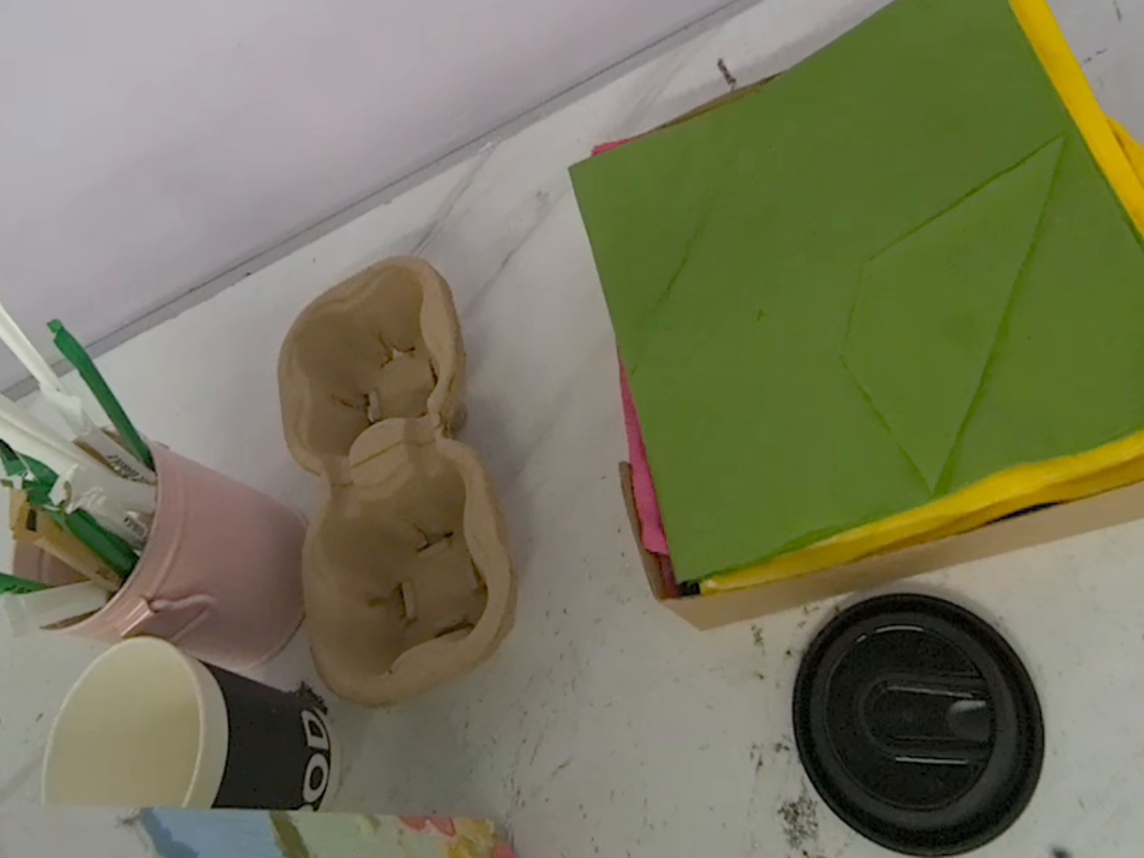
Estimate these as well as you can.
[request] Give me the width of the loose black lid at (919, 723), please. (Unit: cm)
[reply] Just about 8.8 cm.
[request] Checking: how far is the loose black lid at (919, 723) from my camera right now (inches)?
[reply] It's roughly 13.8 in from the lens.
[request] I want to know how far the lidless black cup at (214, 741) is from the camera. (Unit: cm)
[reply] It's roughly 38.5 cm from the lens.
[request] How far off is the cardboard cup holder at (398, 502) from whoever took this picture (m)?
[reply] About 0.458 m from the camera.
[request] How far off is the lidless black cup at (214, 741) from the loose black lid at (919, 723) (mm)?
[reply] It comes to 274 mm.
